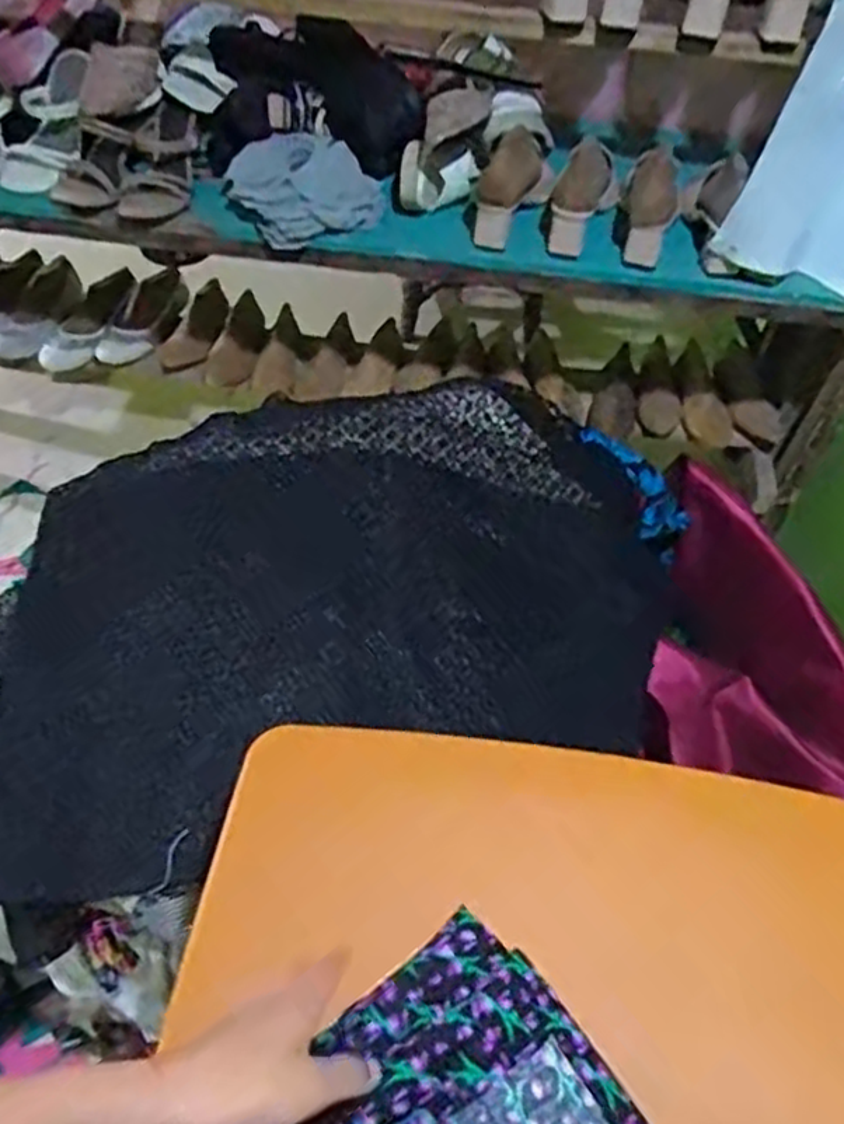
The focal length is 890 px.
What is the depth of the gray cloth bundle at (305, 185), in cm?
119.4
